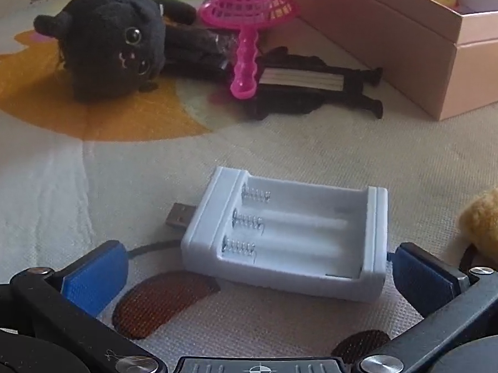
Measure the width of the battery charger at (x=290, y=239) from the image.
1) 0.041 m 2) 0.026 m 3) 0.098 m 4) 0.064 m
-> 1
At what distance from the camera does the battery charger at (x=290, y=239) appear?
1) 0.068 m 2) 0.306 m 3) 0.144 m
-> 3
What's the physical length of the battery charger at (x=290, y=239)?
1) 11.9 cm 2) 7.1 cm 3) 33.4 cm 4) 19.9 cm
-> 2
